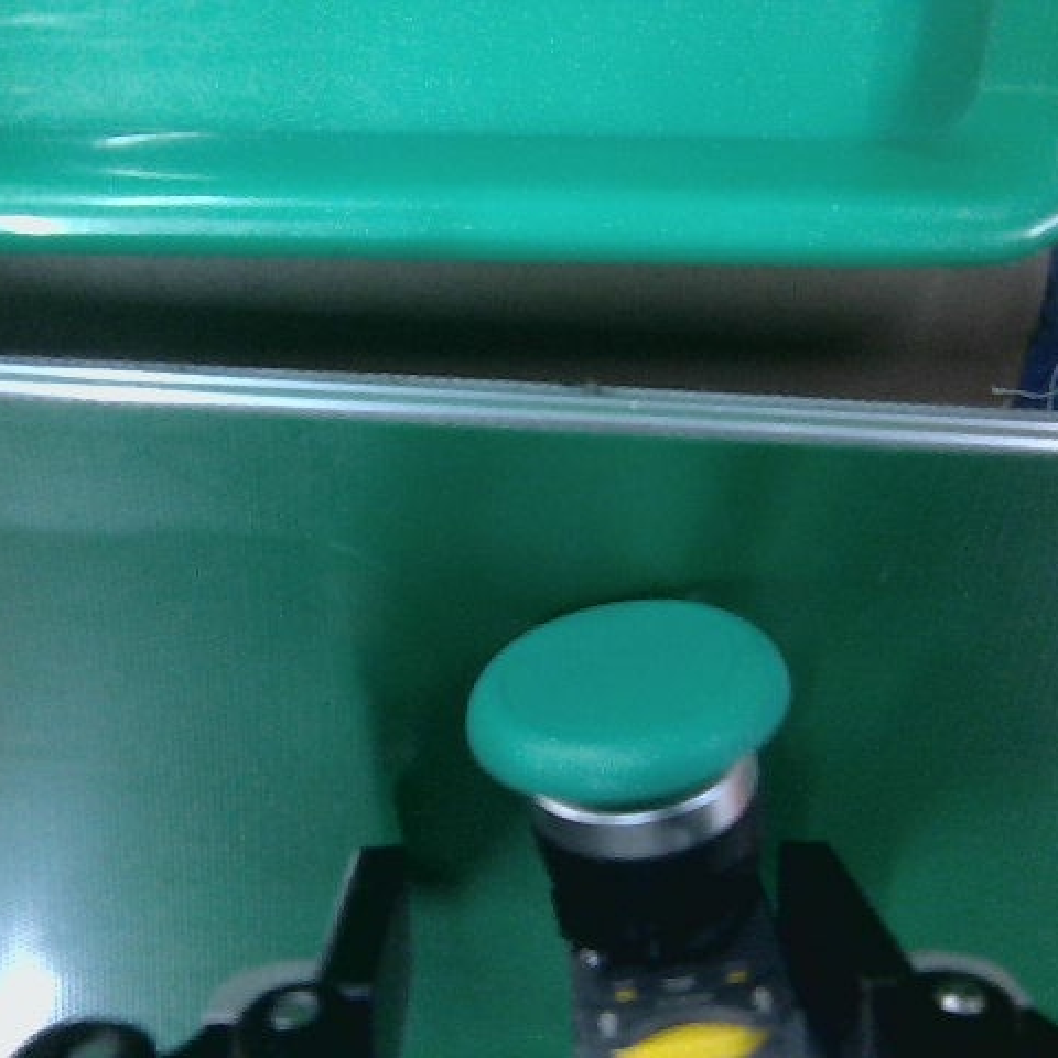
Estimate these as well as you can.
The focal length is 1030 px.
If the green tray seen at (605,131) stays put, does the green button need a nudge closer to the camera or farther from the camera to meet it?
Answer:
farther
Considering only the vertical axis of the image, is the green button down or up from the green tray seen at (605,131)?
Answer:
down
